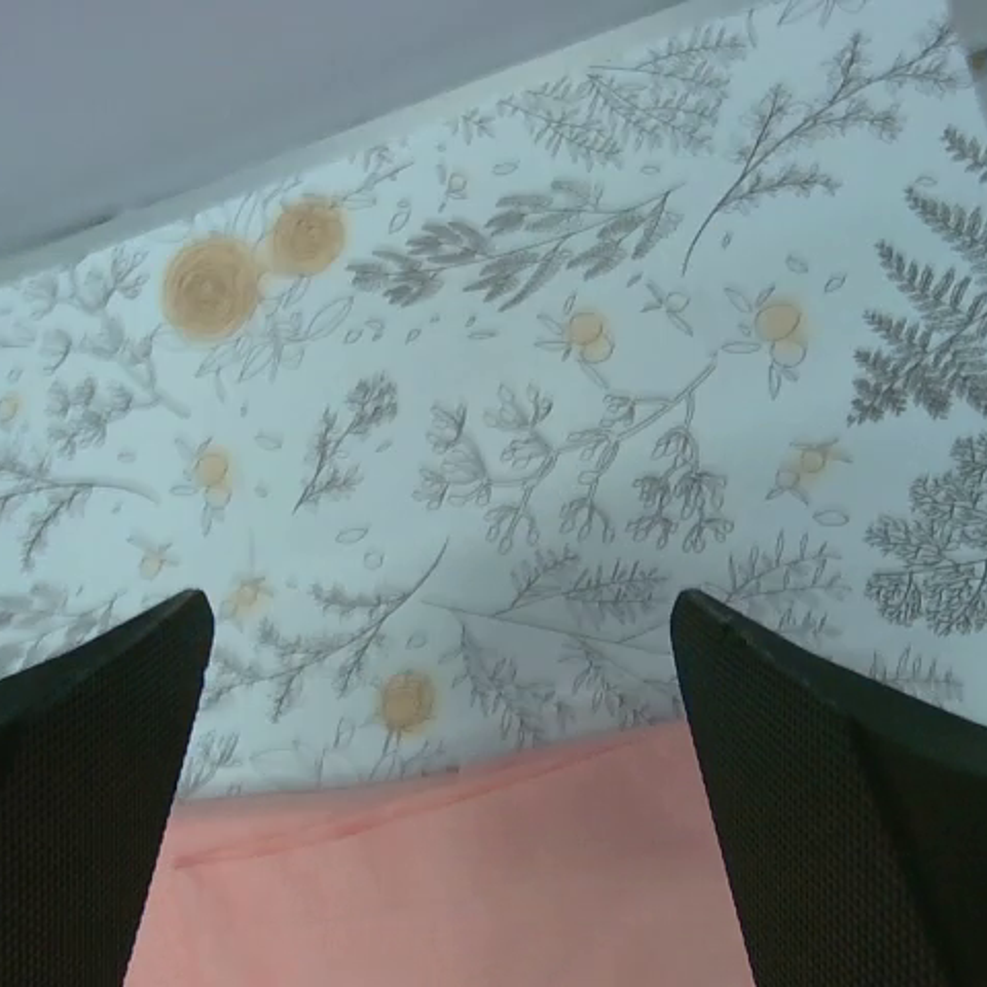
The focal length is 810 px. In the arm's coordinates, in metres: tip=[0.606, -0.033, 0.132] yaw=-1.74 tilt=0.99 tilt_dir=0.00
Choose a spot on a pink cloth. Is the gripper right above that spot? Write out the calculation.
Pink cloth: at (558, 864)
Spot straight below the gripper: (534, 595)
Offset right in the image ≈ 0.006 m
Offset up in the image ≈ -0.083 m
Image right, in the arm's axes = (cos(yaw), sin(yaw)) = (cos(-1.74), sin(-1.74)) = (-0.168, -0.986)
Image up, in the arm's axes = (-sin(yaw), cos(yaw)) = (0.986, -0.168)
Move = offset right · image right + offset up · image up = 0.006 · (-0.168, -0.986) + (-0.083) · (0.986, -0.168) = (-0.083, 0.008) m
Target = tip + move = (0.606, -0.033) + (-0.083, 0.008) = (0.523, -0.025) m
Distance to move = √((-0.083)² + 0.008²) = 0.083 m
Lined up (within 0.02 m)? 0.083 ≥ 0.02, so no
